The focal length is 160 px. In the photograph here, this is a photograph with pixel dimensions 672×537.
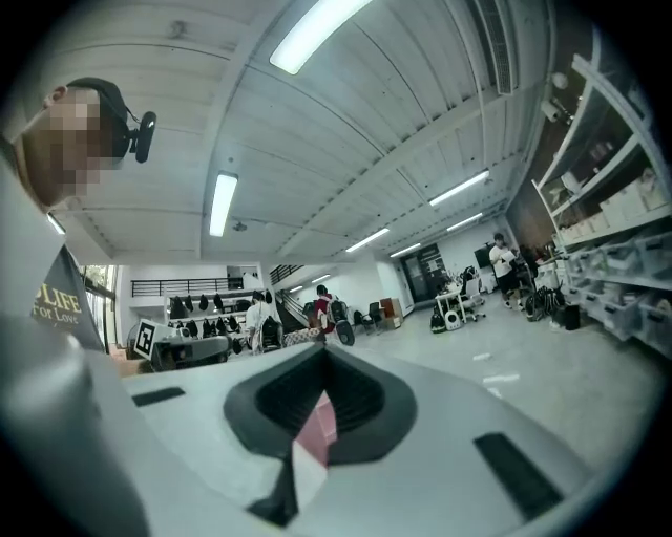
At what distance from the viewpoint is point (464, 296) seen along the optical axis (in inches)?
130.06

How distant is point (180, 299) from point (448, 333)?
17.155ft

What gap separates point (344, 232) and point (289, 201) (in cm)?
190.9

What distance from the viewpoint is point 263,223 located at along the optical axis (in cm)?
280.5

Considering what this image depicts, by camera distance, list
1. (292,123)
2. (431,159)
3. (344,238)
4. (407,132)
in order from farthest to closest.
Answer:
(344,238) → (431,159) → (407,132) → (292,123)

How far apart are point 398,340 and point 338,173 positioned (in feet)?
12.567

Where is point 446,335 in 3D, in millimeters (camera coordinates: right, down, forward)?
(2511, 1379, 2736)

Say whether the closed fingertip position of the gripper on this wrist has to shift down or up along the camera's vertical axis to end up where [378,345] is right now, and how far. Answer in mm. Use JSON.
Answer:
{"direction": "down", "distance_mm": 1878}

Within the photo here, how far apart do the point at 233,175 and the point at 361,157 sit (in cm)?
158.6

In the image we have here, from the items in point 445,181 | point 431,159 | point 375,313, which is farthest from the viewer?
point 375,313

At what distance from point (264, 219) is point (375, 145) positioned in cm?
213.9

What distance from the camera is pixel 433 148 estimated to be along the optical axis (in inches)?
69.00

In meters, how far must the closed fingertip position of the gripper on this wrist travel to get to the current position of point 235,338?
3.158

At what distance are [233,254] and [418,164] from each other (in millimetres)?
4189

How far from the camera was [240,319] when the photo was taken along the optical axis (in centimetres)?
286.9

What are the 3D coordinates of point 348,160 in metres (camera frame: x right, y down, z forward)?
(0.284, -1.438, 1.865)

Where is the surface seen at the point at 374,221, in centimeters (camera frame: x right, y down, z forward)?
(117.7, -117.8, 376.4)

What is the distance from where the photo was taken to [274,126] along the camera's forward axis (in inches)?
47.98

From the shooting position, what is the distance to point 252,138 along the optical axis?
50.28 inches

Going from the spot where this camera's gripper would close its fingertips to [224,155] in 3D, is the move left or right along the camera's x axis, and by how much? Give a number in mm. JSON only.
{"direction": "left", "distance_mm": 1105}

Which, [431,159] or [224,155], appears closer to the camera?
[224,155]

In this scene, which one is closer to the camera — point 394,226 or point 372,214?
point 372,214

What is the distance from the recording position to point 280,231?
322.7cm

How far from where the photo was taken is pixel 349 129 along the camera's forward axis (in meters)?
1.419

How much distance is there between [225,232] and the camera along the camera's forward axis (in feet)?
8.842

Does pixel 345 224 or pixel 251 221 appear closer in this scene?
pixel 251 221

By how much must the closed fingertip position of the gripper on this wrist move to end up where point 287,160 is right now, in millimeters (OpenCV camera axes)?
(-466, -1358, 1568)
